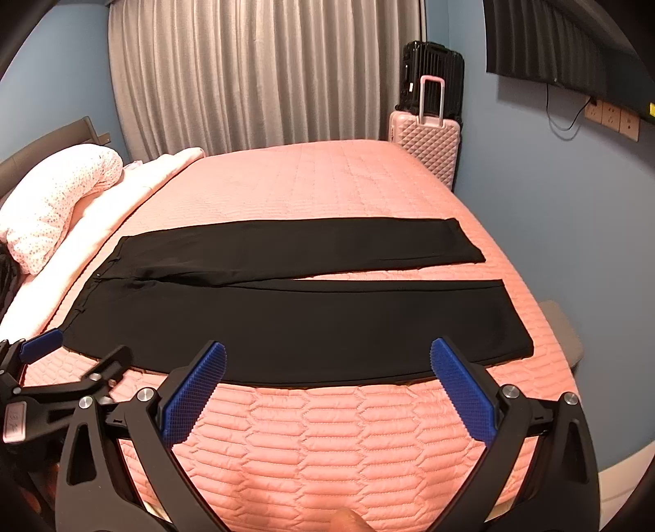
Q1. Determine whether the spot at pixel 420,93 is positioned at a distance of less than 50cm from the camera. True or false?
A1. false

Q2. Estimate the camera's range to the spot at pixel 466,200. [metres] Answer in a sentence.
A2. The spot at pixel 466,200 has a depth from the camera of 1.352m.

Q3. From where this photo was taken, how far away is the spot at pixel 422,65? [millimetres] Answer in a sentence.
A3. In camera coordinates, the spot at pixel 422,65 has a depth of 1008mm.

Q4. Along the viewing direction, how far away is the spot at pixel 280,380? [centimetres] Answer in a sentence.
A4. The camera is separated from the spot at pixel 280,380 by 28.0cm.

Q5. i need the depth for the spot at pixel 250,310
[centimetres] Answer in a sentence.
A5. The range from the camera to the spot at pixel 250,310 is 36.7cm.

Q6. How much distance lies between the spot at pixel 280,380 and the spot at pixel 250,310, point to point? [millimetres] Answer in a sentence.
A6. In the real scene, the spot at pixel 280,380 and the spot at pixel 250,310 are separated by 127mm, point to point.

